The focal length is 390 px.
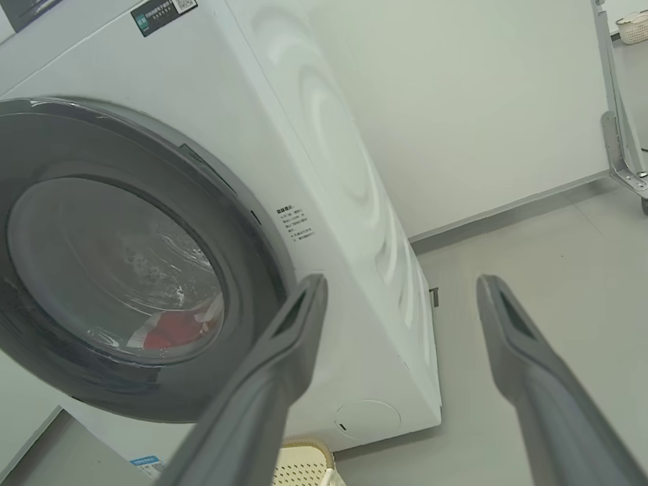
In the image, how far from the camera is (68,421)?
130.7cm

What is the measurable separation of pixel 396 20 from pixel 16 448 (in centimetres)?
148.3

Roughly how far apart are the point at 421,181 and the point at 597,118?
45.4 cm

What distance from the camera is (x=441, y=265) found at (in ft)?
3.498

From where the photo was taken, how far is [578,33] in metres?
0.805

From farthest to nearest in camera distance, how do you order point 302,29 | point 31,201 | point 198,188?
point 302,29
point 31,201
point 198,188

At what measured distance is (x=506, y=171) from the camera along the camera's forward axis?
970mm

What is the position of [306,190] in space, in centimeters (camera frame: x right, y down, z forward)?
(-1.9, -5.9, 45.1)

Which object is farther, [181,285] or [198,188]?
[181,285]

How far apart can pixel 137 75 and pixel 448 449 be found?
25.40 inches

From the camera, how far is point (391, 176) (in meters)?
1.018

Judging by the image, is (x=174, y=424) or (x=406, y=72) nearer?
(x=174, y=424)

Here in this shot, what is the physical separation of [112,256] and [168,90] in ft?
0.948

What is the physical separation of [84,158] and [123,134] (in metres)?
0.070

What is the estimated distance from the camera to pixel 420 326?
714 millimetres

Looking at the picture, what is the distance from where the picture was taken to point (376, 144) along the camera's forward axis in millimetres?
984

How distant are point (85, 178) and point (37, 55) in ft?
0.443

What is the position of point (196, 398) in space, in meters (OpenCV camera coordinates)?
(-0.182, 0.222, 0.569)

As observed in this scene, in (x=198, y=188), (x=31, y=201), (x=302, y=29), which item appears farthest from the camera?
(x=302, y=29)

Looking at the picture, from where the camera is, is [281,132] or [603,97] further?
[603,97]

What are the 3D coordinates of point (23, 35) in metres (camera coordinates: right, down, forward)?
(-0.289, -0.200, 0.430)

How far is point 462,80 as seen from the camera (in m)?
0.887

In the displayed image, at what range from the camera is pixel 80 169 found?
46.7 cm
